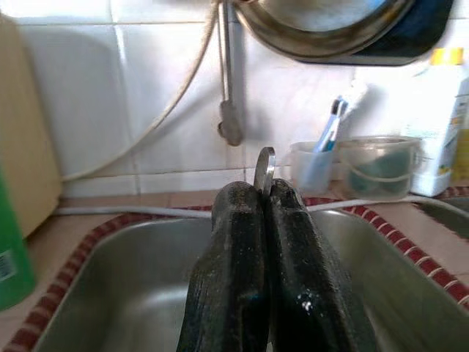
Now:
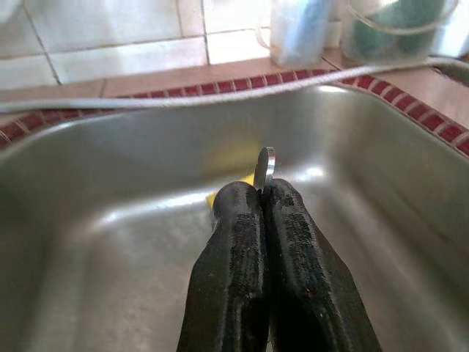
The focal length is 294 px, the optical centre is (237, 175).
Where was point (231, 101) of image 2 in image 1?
hidden
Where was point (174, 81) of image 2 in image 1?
hidden
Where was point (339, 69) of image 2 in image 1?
[341, 199]
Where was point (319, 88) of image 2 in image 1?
[325, 212]
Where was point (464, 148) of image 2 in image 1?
[425, 267]
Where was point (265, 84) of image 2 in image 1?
hidden
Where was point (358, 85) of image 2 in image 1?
[355, 212]
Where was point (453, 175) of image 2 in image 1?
[420, 288]
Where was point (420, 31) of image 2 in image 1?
[396, 179]
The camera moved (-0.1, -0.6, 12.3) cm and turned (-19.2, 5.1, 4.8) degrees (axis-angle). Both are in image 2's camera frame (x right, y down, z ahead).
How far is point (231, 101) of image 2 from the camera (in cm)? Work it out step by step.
In image 1: hidden, so can't triangulate
Depth by eye ~ 33.3 cm
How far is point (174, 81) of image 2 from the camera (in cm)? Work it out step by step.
In image 1: hidden, so can't triangulate
Depth by eye ~ 35.7 cm
